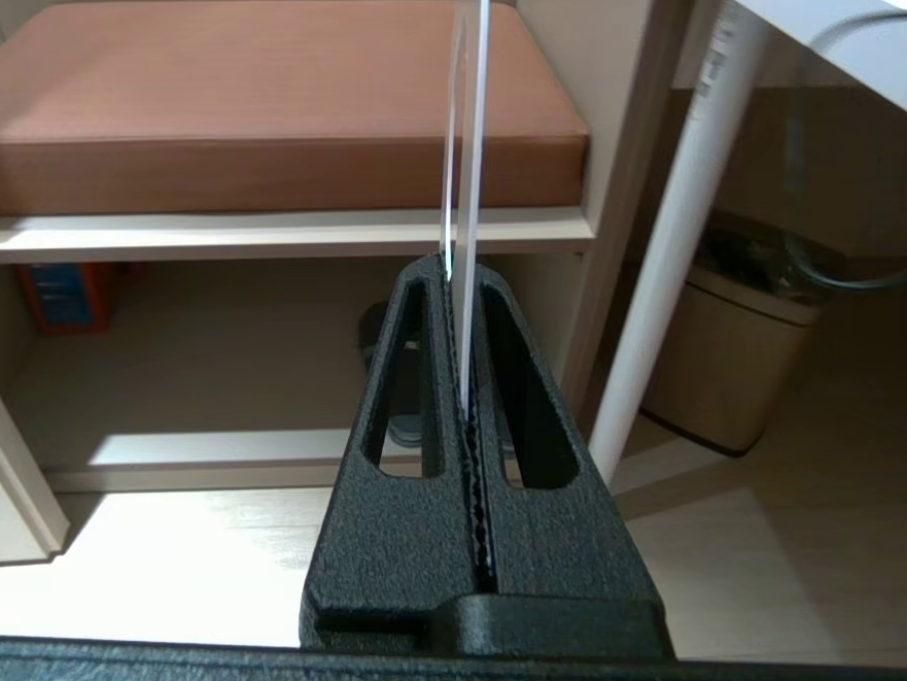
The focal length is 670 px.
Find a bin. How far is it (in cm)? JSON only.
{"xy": [737, 352], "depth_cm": 89.7}
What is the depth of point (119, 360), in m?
1.063
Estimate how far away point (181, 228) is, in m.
0.699
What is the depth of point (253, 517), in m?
0.927
